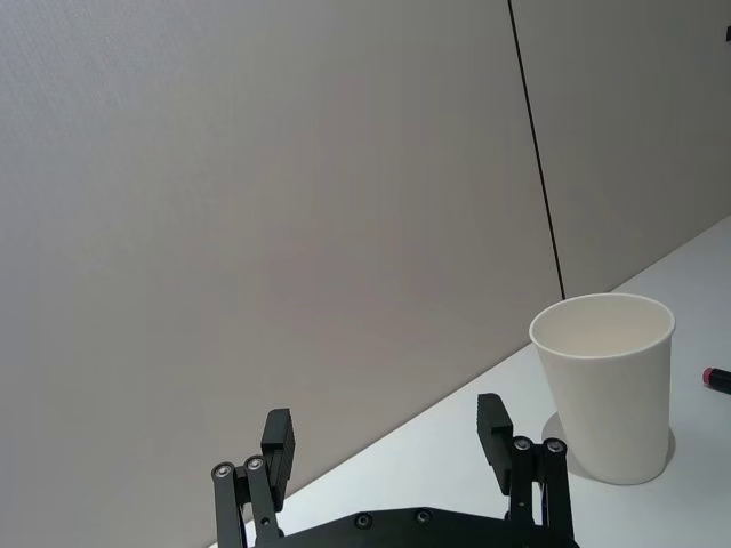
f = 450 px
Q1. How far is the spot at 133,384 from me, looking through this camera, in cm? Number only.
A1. 31.3

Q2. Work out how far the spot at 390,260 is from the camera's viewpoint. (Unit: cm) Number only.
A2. 40.3

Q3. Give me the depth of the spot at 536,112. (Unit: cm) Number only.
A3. 46.5

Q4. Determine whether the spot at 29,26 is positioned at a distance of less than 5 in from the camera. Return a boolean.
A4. False

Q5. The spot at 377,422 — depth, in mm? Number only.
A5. 416

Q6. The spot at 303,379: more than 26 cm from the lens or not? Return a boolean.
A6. True

